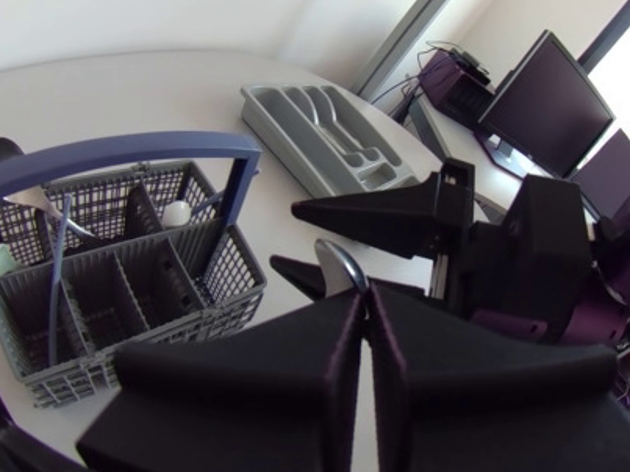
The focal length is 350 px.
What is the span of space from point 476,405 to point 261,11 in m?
0.924

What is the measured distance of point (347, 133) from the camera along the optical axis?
28.93 inches

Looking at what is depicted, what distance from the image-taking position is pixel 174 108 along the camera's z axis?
54.7cm

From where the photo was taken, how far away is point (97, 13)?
45.8cm

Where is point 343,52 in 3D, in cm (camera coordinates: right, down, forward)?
(8.6, -65.4, 114.5)

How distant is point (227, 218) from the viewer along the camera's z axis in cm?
30.3

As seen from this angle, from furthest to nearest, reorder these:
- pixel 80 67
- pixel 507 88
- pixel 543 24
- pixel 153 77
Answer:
pixel 543 24
pixel 507 88
pixel 153 77
pixel 80 67

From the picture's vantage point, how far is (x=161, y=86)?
0.562m

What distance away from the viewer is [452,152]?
42.84 inches

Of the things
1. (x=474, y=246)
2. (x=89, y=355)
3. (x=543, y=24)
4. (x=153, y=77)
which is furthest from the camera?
(x=543, y=24)

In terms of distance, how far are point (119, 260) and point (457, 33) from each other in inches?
83.55

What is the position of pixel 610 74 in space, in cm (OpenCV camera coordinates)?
(177.7, -95.8, 142.7)

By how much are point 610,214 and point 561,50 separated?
3.011 ft

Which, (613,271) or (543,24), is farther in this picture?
(543,24)

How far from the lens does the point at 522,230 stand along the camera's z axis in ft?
0.414

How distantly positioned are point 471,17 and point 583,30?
28.10 inches

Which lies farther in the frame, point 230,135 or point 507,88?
point 507,88

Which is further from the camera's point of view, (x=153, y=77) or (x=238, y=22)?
(x=238, y=22)

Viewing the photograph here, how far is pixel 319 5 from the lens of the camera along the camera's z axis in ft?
2.802

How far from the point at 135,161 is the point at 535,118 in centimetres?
139.9

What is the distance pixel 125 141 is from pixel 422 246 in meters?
0.181

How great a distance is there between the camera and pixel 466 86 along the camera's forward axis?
1.215m

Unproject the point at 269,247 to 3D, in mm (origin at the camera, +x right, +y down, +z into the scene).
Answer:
(-61, 16, 476)
